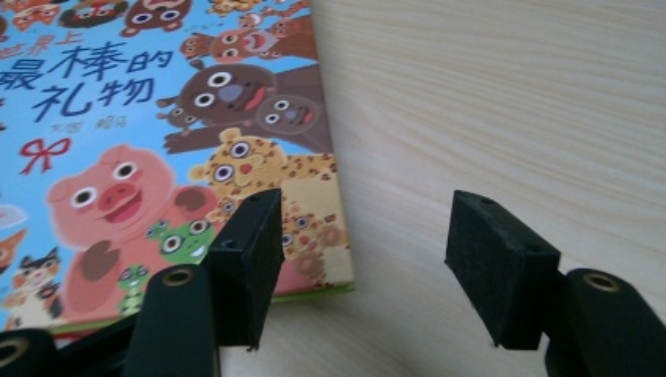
How far is the point at (x=431, y=299) from me, looking through this camera?

0.140 m

Is it the point at (x=528, y=219) or the point at (x=594, y=77) that's closer to the camera?

The point at (x=528, y=219)

I want the depth gap: how far behind the point at (x=197, y=186) is the point at (x=418, y=109)?

0.060 m

